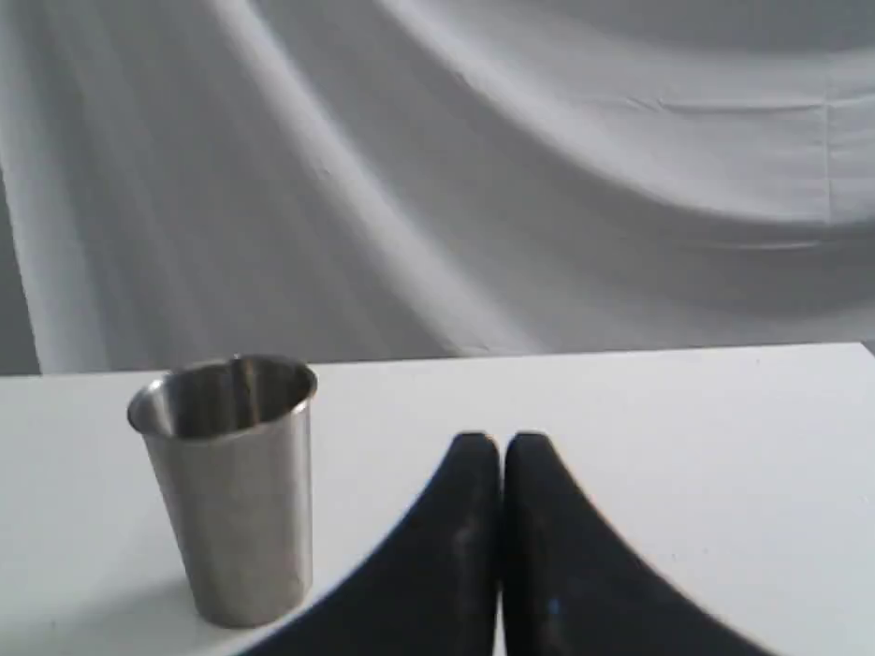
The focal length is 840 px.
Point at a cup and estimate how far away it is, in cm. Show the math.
Position in the image: (219, 415)
Edge pixels: (221, 360), (221, 625)
Size in pixels = 625 - 360 = 265 px
Real size: about 13.7 cm
Distance = focal length * real size / size in pixels = 840 * 13.7 / 265 = 43.4 cm
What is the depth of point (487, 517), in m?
0.09
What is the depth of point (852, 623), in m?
0.44
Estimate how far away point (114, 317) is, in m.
1.35
